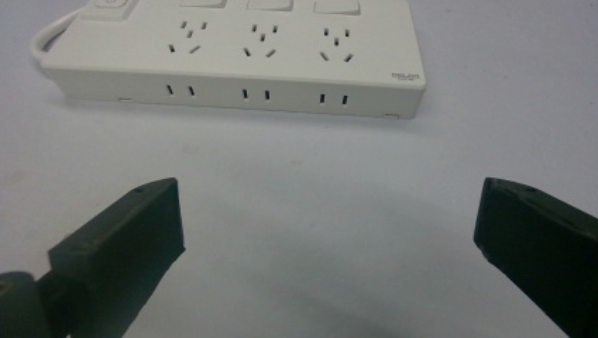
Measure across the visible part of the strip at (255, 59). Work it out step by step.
Real size ≈ 23.7 cm
Edge pixels: (35, 59), (420, 59)
Size in pixels = 420 − 35 = 385 px
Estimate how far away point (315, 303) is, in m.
0.126
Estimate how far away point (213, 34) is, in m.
0.184
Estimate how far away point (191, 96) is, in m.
0.180
